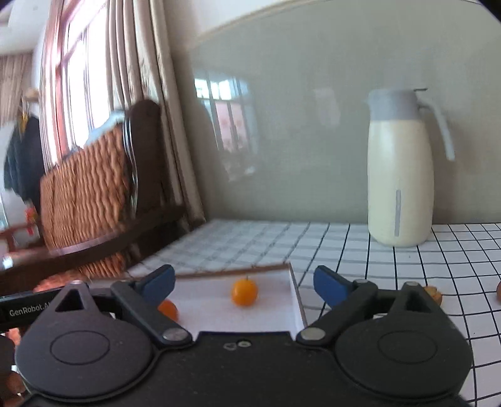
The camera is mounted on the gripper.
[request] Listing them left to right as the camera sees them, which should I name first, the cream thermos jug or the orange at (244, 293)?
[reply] The orange
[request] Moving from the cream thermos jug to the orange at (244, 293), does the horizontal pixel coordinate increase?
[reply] No
